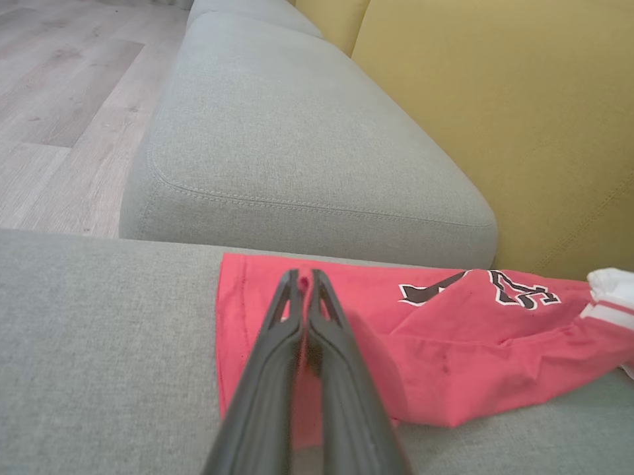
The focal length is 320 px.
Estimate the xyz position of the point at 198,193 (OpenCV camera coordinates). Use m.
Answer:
(-0.134, -0.050, 0.362)

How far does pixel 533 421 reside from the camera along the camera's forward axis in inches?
7.78

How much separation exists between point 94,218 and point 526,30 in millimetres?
959

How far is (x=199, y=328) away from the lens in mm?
189

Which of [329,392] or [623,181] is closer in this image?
[329,392]

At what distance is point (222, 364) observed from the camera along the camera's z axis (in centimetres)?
17.1

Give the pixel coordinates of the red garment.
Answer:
[442, 356]

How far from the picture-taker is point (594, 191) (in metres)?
0.464

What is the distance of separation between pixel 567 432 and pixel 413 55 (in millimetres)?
933

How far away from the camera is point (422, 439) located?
6.70 inches

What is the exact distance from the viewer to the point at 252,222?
380mm

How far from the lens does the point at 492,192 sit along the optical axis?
1.994 feet

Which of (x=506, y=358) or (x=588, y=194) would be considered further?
(x=588, y=194)

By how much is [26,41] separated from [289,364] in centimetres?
205.4

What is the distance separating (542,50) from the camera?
0.553 meters

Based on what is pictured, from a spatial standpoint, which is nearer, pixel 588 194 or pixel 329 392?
pixel 329 392

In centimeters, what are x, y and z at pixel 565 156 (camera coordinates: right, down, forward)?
(37.5, -12.2, 49.6)

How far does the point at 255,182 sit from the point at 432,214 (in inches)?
10.00
